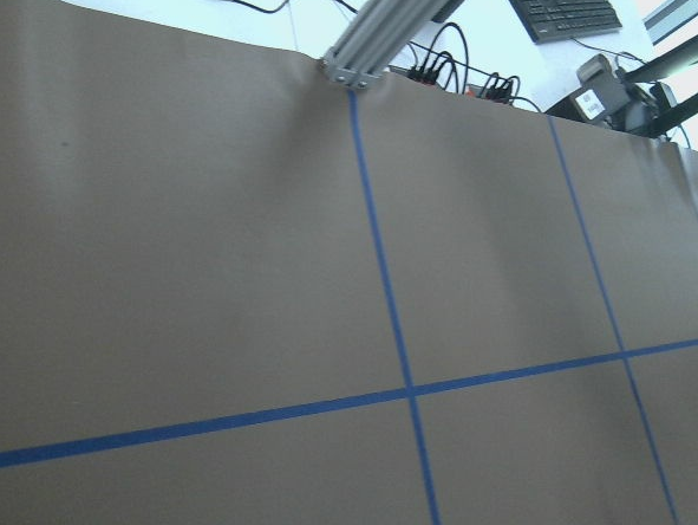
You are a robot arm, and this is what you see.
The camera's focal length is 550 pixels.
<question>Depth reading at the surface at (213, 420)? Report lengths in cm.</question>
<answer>45 centimetres</answer>
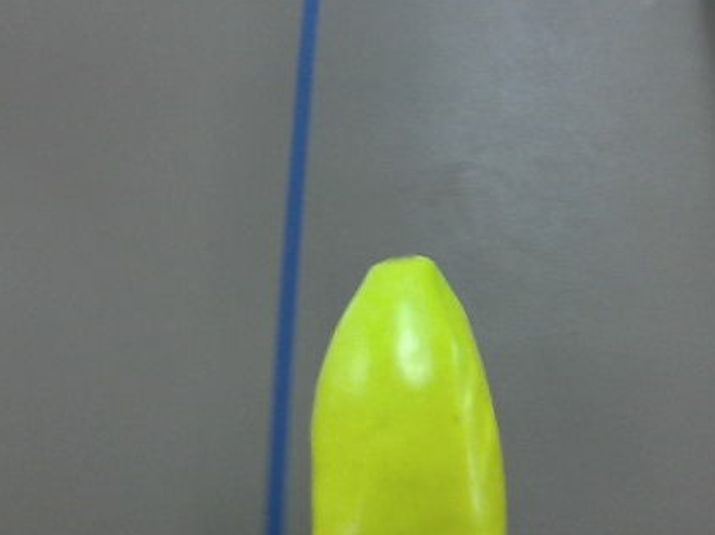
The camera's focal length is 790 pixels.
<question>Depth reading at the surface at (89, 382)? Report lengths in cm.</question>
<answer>47 centimetres</answer>
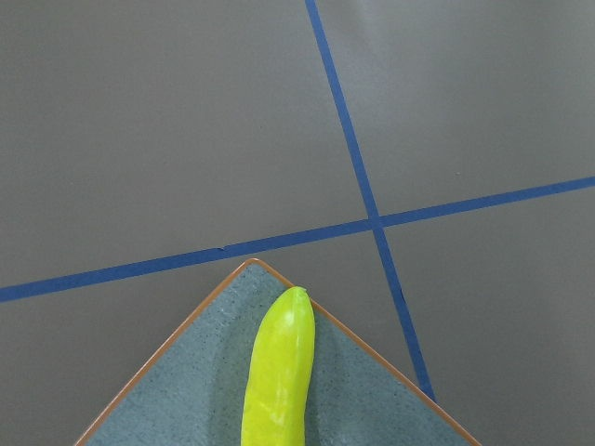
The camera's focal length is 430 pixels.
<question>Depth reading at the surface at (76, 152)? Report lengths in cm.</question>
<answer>34 centimetres</answer>
